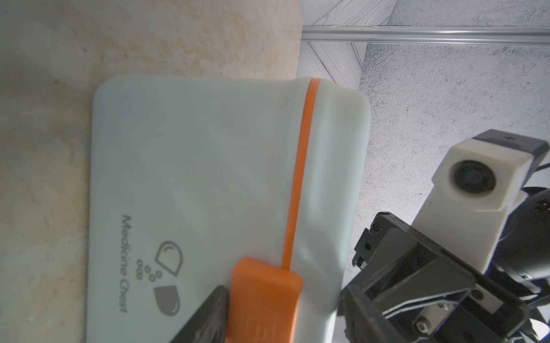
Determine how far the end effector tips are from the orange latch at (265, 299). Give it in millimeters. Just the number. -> 19
